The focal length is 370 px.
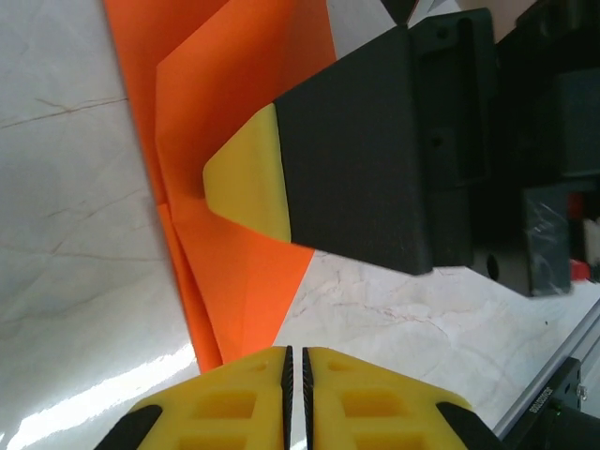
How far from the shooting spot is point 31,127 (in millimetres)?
97

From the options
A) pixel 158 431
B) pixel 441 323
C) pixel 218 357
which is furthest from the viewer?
pixel 441 323

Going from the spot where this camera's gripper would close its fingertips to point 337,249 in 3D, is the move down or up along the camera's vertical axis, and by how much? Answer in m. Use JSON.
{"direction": "up", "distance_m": 0.029}

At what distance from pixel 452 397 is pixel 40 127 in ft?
0.38

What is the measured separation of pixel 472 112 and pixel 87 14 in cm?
10.8

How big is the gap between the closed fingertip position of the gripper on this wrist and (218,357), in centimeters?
5.3

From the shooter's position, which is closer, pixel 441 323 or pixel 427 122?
pixel 427 122

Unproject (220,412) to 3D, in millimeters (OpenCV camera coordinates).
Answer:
(-14, 36, 71)

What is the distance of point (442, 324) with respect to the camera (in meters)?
0.23

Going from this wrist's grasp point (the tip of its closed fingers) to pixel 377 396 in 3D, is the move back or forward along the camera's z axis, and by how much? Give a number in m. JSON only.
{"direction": "back", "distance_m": 0.023}

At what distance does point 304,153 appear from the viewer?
8.8 cm

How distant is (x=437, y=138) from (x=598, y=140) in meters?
0.03

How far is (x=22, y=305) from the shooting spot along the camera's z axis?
0.321 feet

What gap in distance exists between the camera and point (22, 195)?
0.10 meters

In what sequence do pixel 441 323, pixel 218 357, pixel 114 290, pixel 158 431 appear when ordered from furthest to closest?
pixel 441 323 > pixel 218 357 > pixel 114 290 > pixel 158 431

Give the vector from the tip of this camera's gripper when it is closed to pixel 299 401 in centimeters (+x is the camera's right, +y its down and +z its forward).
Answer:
(0.1, 4.3, 7.0)

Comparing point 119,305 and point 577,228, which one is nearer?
point 577,228

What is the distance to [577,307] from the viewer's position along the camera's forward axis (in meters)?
0.42

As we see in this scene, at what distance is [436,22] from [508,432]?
354mm

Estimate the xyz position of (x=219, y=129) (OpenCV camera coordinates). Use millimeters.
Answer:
(-27, -34, 130)

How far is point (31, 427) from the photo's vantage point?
0.10m

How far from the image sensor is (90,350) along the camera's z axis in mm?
109

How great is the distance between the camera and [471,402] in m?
0.27

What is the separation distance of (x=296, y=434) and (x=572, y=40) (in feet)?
0.55

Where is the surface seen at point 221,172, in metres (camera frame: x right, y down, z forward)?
(-0.021, -0.016, 0.108)

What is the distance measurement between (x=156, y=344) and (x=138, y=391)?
15mm

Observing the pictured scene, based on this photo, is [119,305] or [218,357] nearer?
[119,305]
